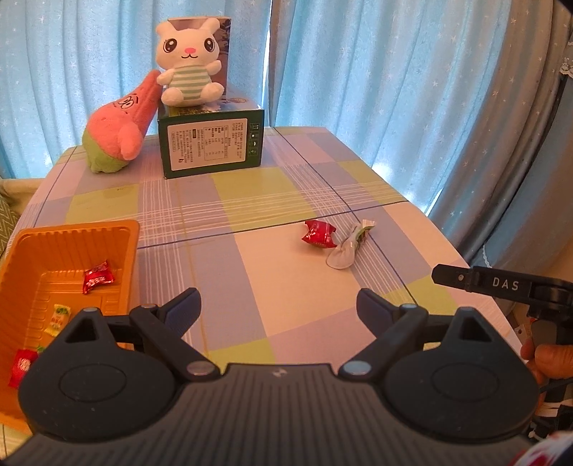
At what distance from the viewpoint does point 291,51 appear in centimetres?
68.0

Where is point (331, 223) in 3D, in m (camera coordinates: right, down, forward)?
(0.089, -0.005, 0.454)

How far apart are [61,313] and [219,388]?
33.1cm

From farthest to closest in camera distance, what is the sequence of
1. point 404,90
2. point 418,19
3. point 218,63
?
point 404,90 > point 418,19 > point 218,63

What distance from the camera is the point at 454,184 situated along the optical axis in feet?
3.491

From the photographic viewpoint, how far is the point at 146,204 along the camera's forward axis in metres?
0.429

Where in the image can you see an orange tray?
[122, 251]

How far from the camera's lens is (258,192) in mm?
491

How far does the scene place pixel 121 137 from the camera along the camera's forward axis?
43.7cm

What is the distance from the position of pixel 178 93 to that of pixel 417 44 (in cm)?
76.6

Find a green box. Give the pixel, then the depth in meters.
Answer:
(211, 143), 0.485 meters

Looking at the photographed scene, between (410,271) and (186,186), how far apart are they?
0.425 metres

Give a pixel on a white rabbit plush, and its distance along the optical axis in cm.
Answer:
(188, 65), 39.9 cm

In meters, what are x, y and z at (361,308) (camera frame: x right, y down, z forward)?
(0.040, 0.040, 0.123)

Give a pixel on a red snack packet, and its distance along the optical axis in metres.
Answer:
(319, 234), 0.388 metres

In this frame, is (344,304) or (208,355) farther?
(344,304)

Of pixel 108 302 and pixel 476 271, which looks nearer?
pixel 476 271

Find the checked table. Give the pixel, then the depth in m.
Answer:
(294,283), 0.354 m

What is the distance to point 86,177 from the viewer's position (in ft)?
1.541

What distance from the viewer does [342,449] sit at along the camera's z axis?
3.5cm

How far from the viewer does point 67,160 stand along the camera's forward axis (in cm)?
51.8

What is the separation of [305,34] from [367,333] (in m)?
0.801

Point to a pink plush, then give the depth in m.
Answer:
[118,129], 0.441 m
